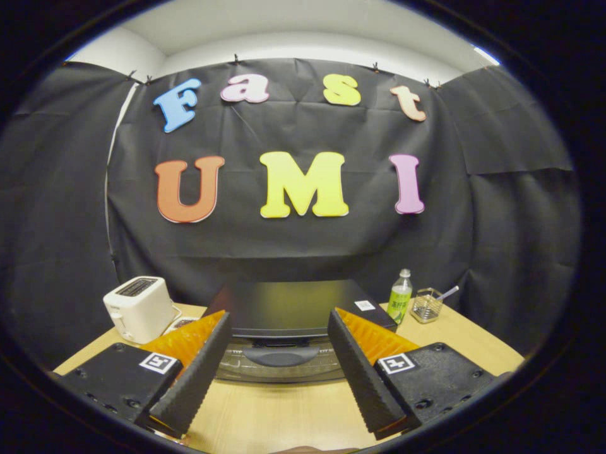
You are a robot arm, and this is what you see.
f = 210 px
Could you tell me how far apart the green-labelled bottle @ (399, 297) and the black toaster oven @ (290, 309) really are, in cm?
32.8 centimeters
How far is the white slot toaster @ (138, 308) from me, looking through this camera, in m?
0.339 meters
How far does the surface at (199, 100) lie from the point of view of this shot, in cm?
77.8 centimeters
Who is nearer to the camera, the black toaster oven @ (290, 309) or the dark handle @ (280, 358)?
The dark handle
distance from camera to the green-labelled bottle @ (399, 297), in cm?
48.9 centimeters
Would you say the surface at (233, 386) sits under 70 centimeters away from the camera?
Yes
